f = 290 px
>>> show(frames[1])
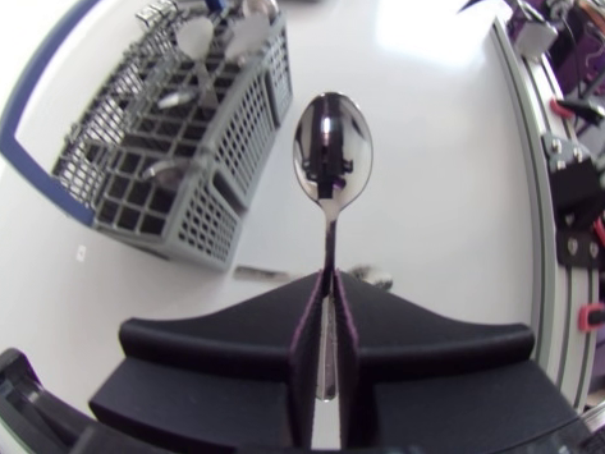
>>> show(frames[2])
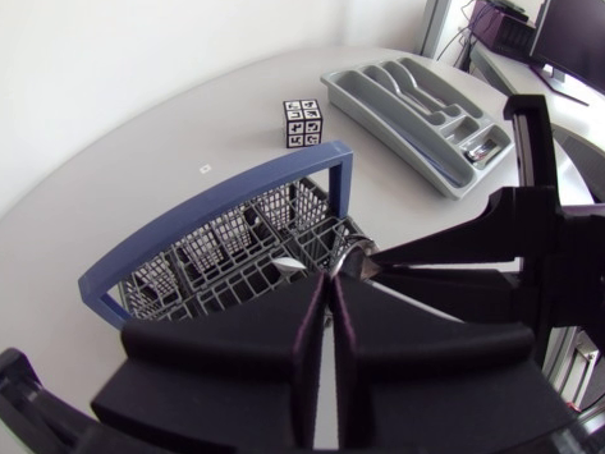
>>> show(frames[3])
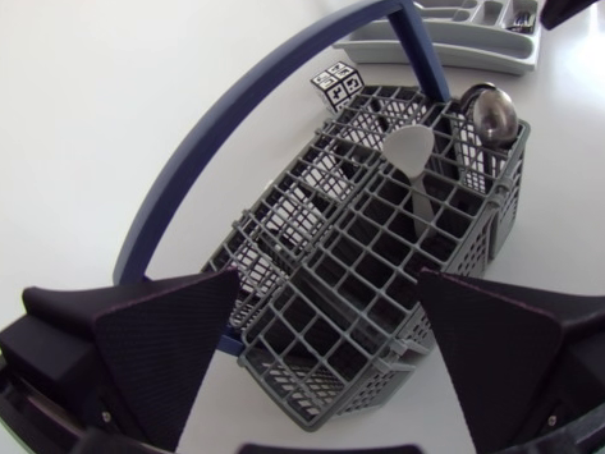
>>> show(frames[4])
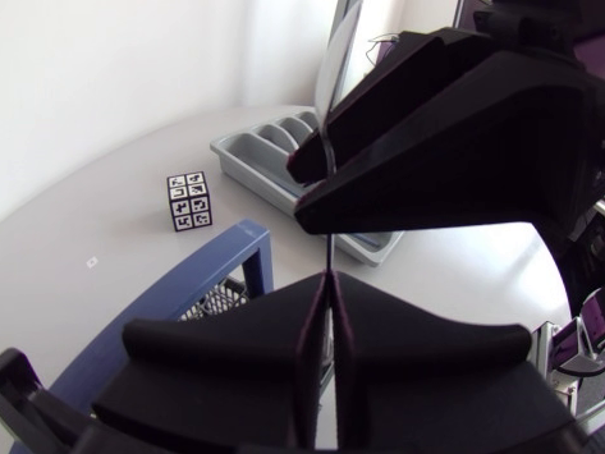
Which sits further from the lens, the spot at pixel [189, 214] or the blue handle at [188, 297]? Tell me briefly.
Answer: It's the spot at pixel [189, 214].
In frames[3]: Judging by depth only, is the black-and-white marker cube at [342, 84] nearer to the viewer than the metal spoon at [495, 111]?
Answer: No.
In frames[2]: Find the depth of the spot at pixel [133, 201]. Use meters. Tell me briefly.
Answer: I'd estimate 0.443 metres.
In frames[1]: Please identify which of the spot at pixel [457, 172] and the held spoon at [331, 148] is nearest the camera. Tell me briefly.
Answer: The held spoon at [331, 148] is nearer.
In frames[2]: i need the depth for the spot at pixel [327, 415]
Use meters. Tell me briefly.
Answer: I'd say 0.229 metres.
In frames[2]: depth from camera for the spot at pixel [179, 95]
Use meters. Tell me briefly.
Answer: Somewhere near 0.598 metres.
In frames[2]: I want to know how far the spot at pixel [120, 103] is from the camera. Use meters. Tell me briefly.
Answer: Looks like 0.519 metres.
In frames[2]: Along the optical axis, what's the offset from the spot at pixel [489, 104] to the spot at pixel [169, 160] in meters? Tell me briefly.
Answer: Around -0.181 metres, I think.
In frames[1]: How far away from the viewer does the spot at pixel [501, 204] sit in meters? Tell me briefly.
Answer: Its depth is about 0.258 metres.
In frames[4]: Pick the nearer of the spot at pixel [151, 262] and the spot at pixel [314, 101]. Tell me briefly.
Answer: Closer: the spot at pixel [151, 262]
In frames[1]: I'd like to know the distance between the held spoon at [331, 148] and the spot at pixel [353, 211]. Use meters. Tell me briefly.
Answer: Just about 0.174 metres.
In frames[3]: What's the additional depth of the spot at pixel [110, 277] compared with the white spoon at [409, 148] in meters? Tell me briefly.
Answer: The spot at pixel [110, 277] is farther by 0.394 metres.
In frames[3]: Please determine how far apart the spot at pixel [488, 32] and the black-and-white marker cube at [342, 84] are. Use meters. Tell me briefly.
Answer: Just about 0.254 metres.
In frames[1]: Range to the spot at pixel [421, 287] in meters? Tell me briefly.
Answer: That's 0.242 metres.
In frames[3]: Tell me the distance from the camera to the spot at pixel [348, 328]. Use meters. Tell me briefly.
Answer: It's roughly 0.136 metres from the lens.
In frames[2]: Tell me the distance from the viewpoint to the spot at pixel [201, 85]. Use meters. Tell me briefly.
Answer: Estimated at 0.616 metres.
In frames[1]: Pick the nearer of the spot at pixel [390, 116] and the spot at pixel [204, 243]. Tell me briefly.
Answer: The spot at pixel [204, 243], by the look of it.
